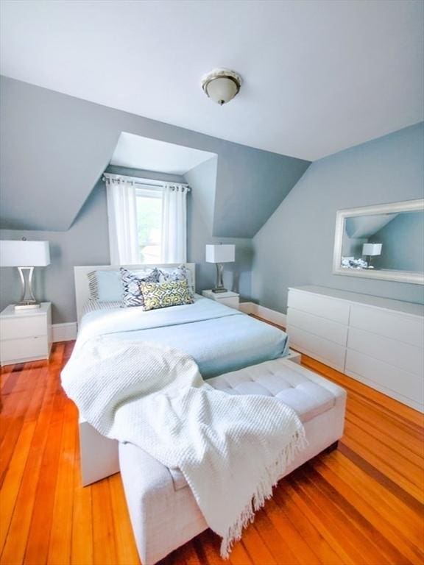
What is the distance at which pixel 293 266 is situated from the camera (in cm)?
351

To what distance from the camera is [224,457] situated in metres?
0.94

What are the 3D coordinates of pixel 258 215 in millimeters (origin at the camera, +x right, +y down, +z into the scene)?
(713, -1044, 3727)

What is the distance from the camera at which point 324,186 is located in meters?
2.96

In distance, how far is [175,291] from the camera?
266 cm

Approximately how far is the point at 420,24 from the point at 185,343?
213 centimetres

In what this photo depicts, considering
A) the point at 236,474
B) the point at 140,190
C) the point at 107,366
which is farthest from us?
the point at 140,190

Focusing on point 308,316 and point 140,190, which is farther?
point 140,190

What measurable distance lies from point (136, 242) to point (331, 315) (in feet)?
8.34

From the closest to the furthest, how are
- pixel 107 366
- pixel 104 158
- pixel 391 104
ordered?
pixel 107 366 < pixel 391 104 < pixel 104 158

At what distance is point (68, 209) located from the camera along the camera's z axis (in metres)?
2.68

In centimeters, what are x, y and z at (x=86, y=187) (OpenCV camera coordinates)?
(-132, -100, 253)

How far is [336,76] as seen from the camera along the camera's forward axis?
1.53 meters

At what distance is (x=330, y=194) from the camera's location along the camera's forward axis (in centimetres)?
290

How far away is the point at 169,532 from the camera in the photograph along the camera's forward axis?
0.89 meters

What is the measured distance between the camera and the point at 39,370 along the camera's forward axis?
2.35 m

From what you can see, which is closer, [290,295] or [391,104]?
[391,104]

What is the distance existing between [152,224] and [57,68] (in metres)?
2.01

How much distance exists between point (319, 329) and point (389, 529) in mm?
1690

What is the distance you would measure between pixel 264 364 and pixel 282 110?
1.98 m

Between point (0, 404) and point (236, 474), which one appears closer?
point (236, 474)

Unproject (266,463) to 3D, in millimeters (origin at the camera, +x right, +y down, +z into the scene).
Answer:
(238, 784, 1043)

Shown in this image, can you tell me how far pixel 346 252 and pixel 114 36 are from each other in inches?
107
